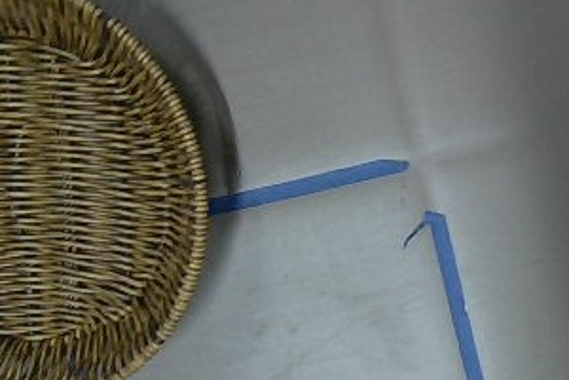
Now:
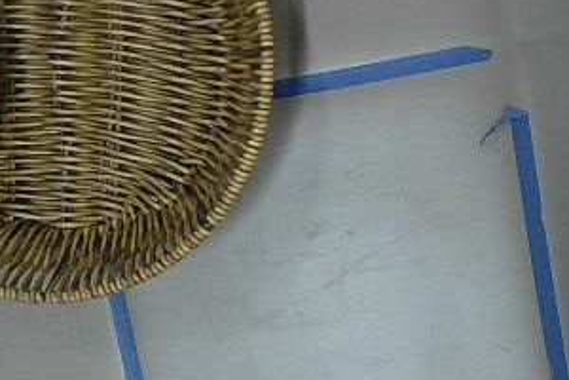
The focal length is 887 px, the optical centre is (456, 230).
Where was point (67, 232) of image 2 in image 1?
[36, 344]
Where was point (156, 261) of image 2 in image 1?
[115, 372]
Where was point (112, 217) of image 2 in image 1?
[76, 328]
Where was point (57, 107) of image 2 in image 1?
[18, 233]
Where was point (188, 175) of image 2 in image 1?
[140, 288]
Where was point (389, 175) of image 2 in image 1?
[324, 278]
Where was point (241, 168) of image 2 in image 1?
[185, 288]
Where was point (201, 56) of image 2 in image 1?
[144, 181]
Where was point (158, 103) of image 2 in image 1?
[108, 225]
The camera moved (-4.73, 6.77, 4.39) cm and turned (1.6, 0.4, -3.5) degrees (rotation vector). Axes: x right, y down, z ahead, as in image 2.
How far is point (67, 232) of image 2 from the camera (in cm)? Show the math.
Match in image 1: (36, 344)
Lens distortion: small
Corrected for the turn = (36, 344) rotated by (-1.6, -0.4, 3.5) degrees = (20, 343)
Disparity in y = 343 - 232 = 111 px
Pixels from centre = 343 - 230 = 113 px
Depth = (focal length · move down - pixels from centre · move ahead) / disparity = (887 · 6.77 - 113 · 4.39) / 111 = (6004.99 - 496.07) / 111 = 5508.92 / 111 = 49.6 cm
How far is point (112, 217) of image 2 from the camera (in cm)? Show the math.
Match in image 1: (76, 328)
Lens distortion: small
Corrected for the turn = (76, 328) rotated by (-1.6, -0.4, 3.5) degrees = (61, 330)
Disparity in y = 330 - 217 = 113 px
Pixels from centre = 330 - 230 = 100 px
Depth = (focal length · move down - pixels from centre · move ahead) / disparity = (887 · 6.77 - 100 · 4.39) / 113 = (6004.99 - 439) / 113 = 5565.99 / 113 = 49.3 cm
